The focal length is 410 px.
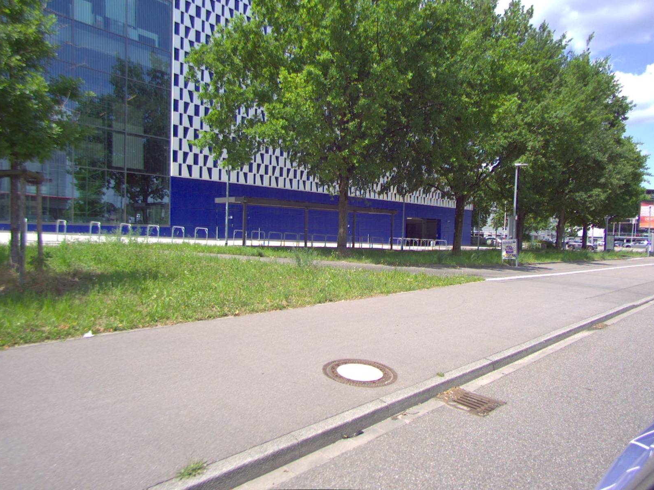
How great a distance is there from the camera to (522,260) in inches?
796

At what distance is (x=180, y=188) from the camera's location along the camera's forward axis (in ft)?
83.4

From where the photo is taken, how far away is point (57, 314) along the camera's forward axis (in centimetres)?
487

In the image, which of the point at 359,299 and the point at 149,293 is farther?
the point at 359,299

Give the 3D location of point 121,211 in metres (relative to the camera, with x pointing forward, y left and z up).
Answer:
(22.99, 11.80, 1.86)

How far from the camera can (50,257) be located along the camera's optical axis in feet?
27.4

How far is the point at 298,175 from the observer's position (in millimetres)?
32322

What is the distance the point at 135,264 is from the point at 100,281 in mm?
893

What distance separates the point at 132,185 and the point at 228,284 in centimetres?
3323

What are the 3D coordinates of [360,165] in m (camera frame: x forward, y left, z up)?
(16.59, -1.35, 3.14)

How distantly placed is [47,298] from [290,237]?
26635mm

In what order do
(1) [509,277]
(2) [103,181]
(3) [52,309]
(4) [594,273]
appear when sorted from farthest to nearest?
1. (2) [103,181]
2. (4) [594,273]
3. (1) [509,277]
4. (3) [52,309]

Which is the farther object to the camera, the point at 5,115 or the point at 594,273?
the point at 594,273

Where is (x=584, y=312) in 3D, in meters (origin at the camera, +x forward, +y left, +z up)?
(7.96, -4.95, -1.25)

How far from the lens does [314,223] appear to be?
33.9 m

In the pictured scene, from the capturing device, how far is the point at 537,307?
8.24 m

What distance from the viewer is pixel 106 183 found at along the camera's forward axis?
30.4 metres

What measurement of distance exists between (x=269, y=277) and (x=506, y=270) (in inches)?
416

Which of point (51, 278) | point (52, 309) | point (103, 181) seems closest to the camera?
point (52, 309)

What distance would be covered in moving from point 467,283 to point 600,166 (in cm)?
2986

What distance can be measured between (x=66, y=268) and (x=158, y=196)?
2899cm

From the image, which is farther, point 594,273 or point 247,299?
point 594,273

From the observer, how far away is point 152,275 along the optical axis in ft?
25.8
